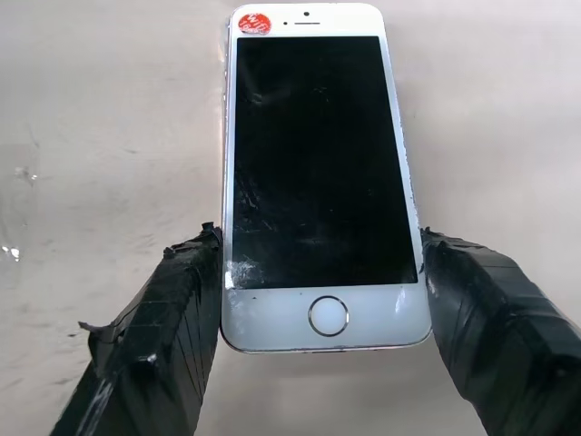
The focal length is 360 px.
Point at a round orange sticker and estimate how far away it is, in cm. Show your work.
Location: (252, 23)
Edges: (239, 24), (270, 24)
Size in pixels = 270 - 239 = 31 px
True size ~ 1.1 cm
Distance = focal length * true size / size in pixels = 360 * 1.1 / 31 = 12.8 cm
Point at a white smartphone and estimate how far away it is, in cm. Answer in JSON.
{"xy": [323, 263], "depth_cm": 9.9}
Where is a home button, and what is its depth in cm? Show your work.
Location: (328, 311)
Edges: (328, 296), (328, 336)
Size in pixels = 336 - 296 = 40 px
True size ~ 1.0 cm
Distance = focal length * true size / size in pixels = 360 * 1.0 / 40 = 9.0 cm
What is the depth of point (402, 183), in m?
0.109
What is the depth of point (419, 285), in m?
0.096
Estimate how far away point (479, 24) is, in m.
0.176
